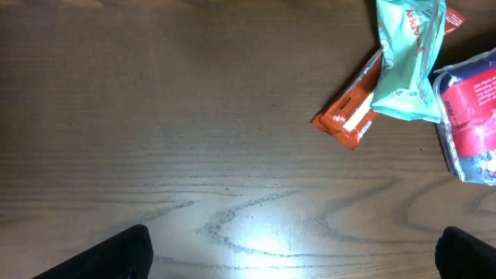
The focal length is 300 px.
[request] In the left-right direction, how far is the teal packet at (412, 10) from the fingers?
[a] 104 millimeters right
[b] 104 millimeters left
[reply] a
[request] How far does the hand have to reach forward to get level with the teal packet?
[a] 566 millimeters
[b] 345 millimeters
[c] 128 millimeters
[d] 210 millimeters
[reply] d
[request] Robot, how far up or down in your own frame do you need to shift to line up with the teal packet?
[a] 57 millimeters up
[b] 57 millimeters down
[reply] a
